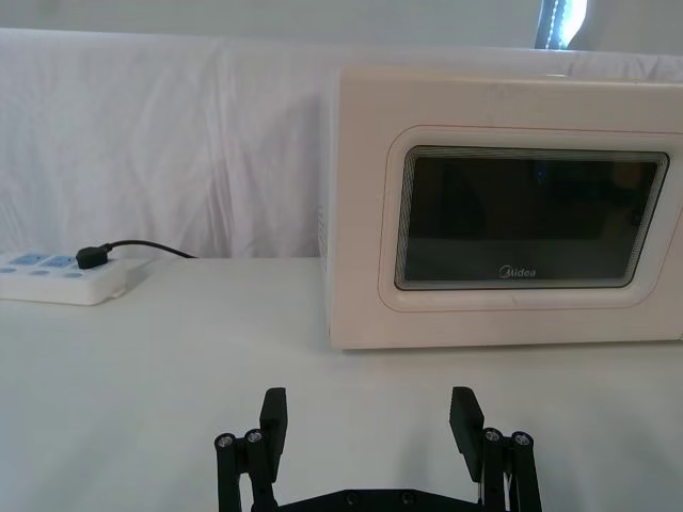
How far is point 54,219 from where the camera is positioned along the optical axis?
630 millimetres

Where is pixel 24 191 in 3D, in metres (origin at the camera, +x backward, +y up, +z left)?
(-0.612, 0.095, 0.470)

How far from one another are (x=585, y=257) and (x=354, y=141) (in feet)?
0.785

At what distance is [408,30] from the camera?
2.622 ft

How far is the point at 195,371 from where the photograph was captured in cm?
37.1

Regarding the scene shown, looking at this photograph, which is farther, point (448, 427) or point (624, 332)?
point (624, 332)

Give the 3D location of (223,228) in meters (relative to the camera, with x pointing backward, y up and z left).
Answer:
(-0.660, 0.043, 0.190)

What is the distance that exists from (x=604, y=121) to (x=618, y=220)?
0.313 ft

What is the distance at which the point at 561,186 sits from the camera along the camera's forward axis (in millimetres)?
353

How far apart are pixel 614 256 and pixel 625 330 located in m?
0.080

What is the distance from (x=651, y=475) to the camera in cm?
28.1

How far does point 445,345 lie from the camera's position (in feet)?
1.290

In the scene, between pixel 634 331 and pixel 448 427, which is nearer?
pixel 448 427

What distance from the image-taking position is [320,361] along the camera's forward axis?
39.0 centimetres

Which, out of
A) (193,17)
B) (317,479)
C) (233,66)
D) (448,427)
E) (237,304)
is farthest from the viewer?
(193,17)

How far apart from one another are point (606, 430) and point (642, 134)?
23.4cm

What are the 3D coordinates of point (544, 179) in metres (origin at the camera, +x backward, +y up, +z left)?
(-0.348, 0.063, -0.165)

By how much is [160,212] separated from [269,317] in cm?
29.9

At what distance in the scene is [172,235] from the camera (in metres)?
0.655

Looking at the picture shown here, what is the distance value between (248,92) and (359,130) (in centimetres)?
35.6

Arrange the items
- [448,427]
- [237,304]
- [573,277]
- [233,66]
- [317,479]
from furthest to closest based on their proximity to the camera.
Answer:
[233,66] → [237,304] → [573,277] → [448,427] → [317,479]

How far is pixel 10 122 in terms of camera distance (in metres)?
0.576

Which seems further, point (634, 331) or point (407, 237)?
point (634, 331)
